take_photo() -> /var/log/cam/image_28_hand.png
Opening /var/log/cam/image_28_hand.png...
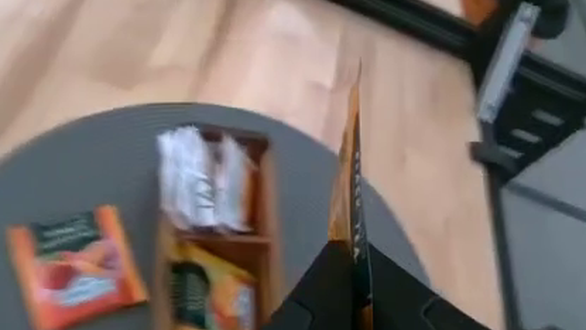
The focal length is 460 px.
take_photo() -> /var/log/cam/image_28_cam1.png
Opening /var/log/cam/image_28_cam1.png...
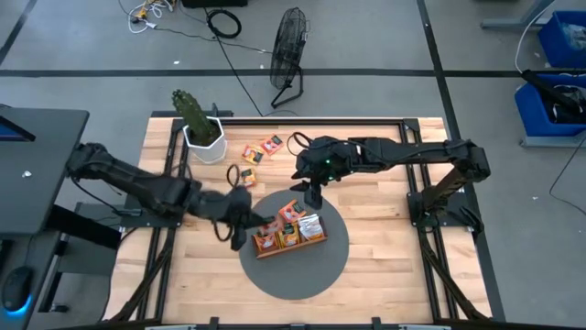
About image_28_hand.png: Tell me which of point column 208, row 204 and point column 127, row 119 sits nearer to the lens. point column 208, row 204
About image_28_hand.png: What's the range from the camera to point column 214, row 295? about 284 millimeters
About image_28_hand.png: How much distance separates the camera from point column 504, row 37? about 589 millimeters
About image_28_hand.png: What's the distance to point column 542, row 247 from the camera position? about 1728 millimeters
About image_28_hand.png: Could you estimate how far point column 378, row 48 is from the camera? about 594 millimeters
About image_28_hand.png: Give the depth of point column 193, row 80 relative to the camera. about 448 millimeters
